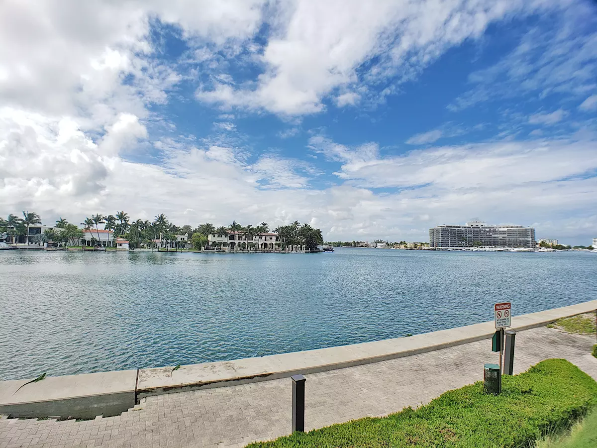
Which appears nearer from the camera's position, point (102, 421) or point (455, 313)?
point (102, 421)

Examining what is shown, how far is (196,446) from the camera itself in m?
5.12

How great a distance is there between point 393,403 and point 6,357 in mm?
15281

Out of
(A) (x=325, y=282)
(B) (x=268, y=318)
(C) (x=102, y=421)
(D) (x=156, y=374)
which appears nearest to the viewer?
(C) (x=102, y=421)

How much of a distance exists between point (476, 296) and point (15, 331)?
34182 millimetres

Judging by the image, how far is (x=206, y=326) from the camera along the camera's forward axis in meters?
17.3

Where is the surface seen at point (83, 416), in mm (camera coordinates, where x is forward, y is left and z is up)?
(6023, 4125, -3704)

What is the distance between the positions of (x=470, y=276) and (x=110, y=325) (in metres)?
50.5

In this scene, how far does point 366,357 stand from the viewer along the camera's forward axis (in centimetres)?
899

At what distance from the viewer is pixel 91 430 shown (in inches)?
217

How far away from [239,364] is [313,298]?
19.1m

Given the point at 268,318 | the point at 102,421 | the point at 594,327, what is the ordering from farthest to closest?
the point at 268,318
the point at 594,327
the point at 102,421

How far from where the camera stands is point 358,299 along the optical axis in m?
27.0

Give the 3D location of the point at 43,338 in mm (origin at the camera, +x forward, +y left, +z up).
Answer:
(14969, 12198, -5476)

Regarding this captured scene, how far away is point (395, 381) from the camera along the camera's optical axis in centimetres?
786

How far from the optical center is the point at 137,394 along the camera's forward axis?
260 inches

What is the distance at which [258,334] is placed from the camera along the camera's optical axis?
52.2ft

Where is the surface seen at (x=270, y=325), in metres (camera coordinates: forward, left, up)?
(17.66, 1.56, -5.73)

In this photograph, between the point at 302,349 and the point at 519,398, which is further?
the point at 302,349

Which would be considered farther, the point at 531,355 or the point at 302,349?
the point at 302,349

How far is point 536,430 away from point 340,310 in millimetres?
17610

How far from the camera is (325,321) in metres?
18.9

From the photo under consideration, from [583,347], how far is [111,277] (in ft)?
147
